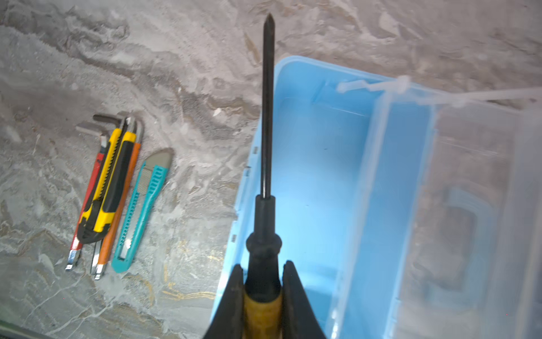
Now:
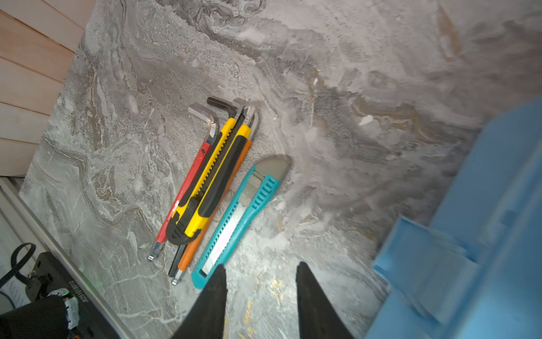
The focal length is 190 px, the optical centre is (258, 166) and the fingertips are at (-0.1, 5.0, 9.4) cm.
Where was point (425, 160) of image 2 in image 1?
[253, 130]
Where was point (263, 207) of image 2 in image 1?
[160, 191]
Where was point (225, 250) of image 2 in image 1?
[136, 233]
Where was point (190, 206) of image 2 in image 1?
[94, 208]
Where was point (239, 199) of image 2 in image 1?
[137, 190]
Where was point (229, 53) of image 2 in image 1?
[106, 75]
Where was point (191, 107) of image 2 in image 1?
[79, 126]
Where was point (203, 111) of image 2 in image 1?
[92, 127]
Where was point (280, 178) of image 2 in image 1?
[167, 165]
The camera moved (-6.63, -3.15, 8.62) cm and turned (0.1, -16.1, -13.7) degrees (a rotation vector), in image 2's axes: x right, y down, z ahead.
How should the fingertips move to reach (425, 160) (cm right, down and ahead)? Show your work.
Match in image 1: (253, 130)
Lens distortion: small
Corrected for the turn = (253, 130) rotated by (-0.1, 16.1, 13.7) degrees = (316, 135)
Parallax in x = 316 - 425 = -109 px
Pixels from centre = 316 - 258 = 58 px
Depth = (focal length × move right - pixels from centre × move ahead) / parallax = (190 × (-6.63) - 58 × 8.62) / (-109) = (-1259.7 - 499.96) / (-109) = -1759.66 / (-109) = 16.1 cm
Right of the camera ≈ 14.4 cm
Down from the camera ≈ -0.5 cm
From the fingertips = (right, down, depth) - fingertips = (14.4, -0.5, 16.1) - (-0.1, 5.0, 9.4) = (14.5, -5.5, 6.7) cm
Between the fingers? no
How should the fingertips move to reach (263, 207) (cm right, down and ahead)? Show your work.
Match in image 1: (160, 191)
Lens distortion: small
Corrected for the turn = (160, 191) rotated by (-0.1, 16.1, 13.7) degrees = (217, 173)
Parallax in x = 217 - 263 = -46 px
Pixels from centre = 217 - 258 = -41 px
Depth = (focal length × move right - pixels from centre × move ahead) / parallax = (190 × (-6.63) - (-41) × 8.62) / (-46) = (-1259.7 - (-353.42)) / (-46) = -906.28 / (-46) = 19.7 cm
Right of the camera ≈ 0.6 cm
Down from the camera ≈ 4.0 cm
From the fingertips = (right, down, depth) - fingertips = (0.6, 4.0, 19.7) - (-0.1, 5.0, 9.4) = (0.7, -1.0, 10.3) cm
Between the fingers? no
